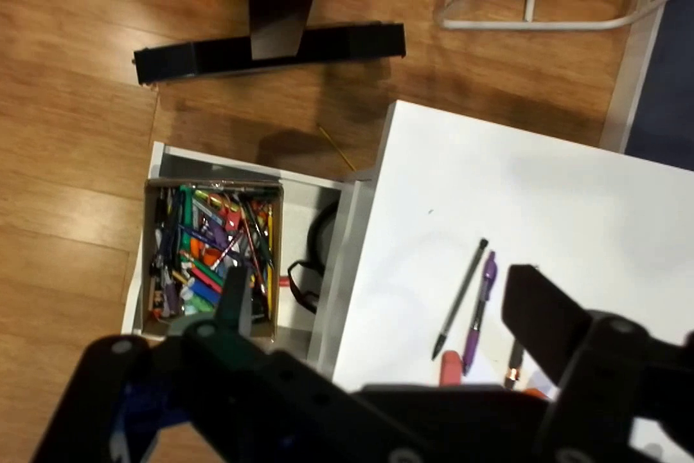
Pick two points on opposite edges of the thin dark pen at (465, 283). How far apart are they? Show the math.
Real size: about 14.7 cm
Endpoints: (432, 360), (485, 238)
Size in pixels = sqrt((485 - 432)^2 + (360 - 238)^2) = 133 px
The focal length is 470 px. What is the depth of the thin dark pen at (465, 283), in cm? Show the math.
Distance from the camera = focal length * real size / size in pixels = 470 * 14.7 / 133 = 51.9 cm
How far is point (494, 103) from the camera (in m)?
1.25
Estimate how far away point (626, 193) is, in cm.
52.1
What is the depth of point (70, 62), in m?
1.19
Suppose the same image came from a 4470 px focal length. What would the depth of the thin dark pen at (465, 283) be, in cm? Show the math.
Distance from the camera = focal length * real size / size in pixels = 4470 * 14.7 / 133 = 494.1 cm
